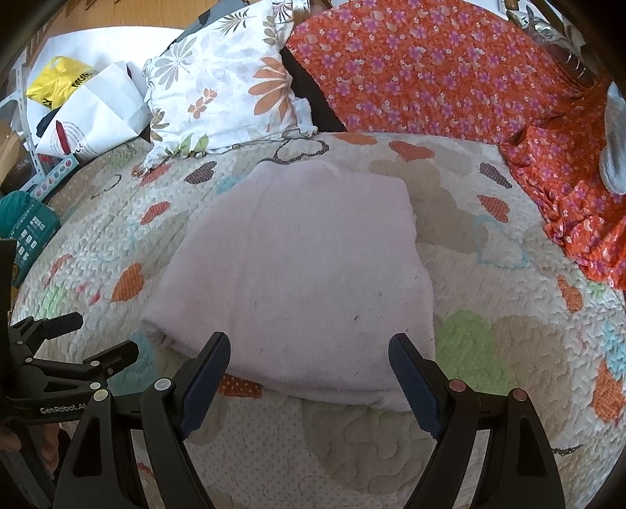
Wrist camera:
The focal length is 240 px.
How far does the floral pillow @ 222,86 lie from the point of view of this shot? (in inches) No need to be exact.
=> 15 inches
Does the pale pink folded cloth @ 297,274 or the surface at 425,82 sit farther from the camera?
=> the surface at 425,82
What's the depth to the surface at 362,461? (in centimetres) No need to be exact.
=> 11 centimetres
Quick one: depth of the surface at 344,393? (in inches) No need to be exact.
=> 5 inches
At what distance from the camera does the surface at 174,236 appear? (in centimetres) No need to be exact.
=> 28 centimetres
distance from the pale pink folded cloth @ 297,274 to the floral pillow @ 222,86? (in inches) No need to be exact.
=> 19 inches
